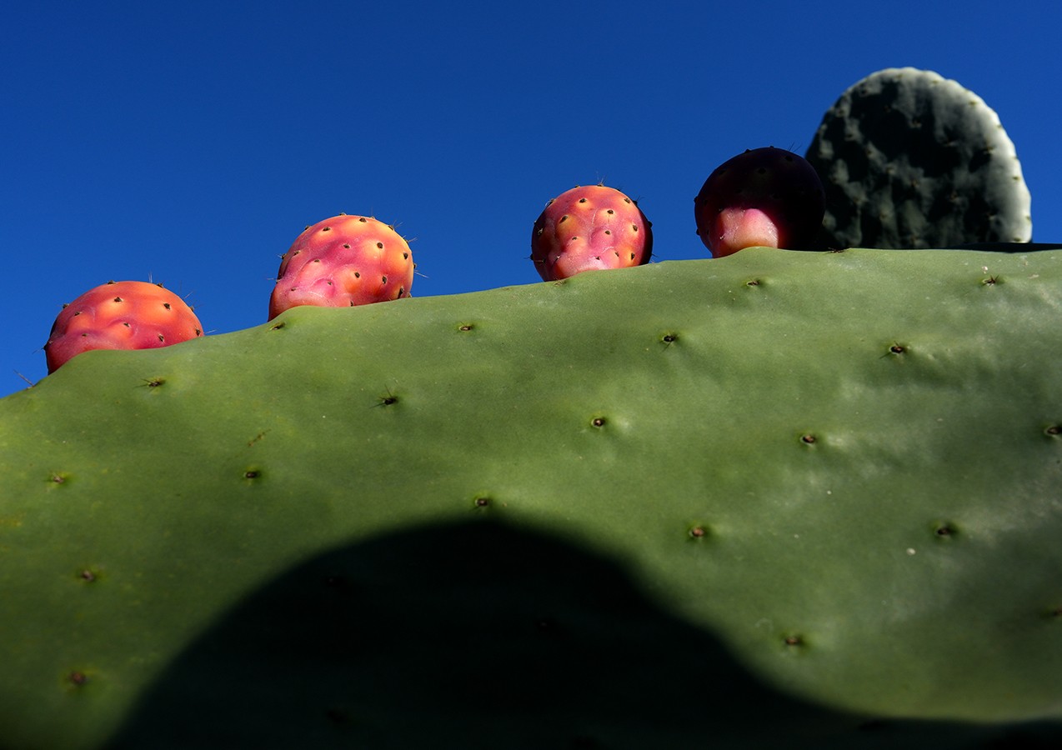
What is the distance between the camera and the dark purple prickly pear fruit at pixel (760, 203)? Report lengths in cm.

about 56.4 cm

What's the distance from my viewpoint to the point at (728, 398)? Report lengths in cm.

about 45.7 cm

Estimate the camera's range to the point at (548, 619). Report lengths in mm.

about 401 mm

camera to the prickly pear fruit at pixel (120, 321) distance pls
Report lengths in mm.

about 523 mm

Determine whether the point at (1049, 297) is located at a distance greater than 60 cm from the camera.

no

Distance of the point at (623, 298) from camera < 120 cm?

yes

